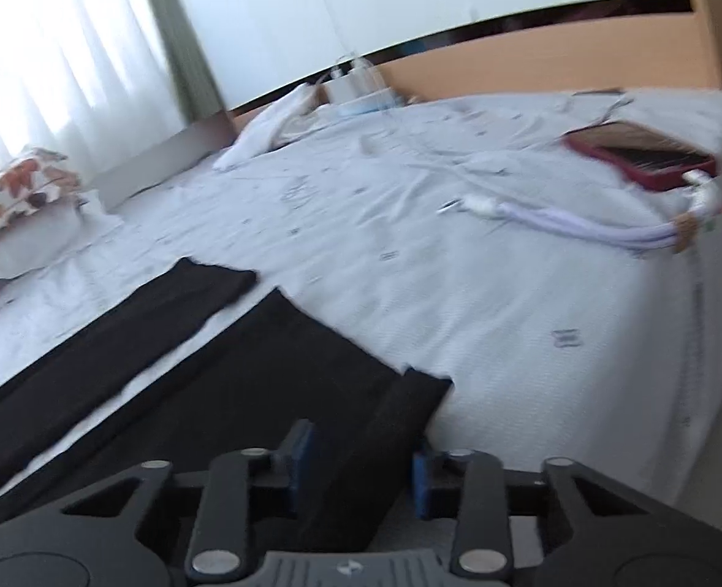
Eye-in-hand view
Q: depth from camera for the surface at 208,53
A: 145.2 cm
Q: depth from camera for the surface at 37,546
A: 4.8 cm
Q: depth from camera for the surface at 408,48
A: 84.9 cm
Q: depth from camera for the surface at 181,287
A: 43.0 cm
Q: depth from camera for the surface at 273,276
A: 36.7 cm
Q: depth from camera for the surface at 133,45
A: 146.4 cm
